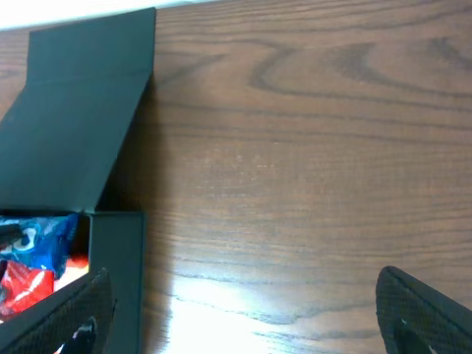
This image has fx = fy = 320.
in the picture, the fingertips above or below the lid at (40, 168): below
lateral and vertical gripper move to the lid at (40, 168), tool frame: left 21.0 centimeters / down 6.0 centimeters
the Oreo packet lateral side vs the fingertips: left
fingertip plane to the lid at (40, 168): 23.1 centimeters
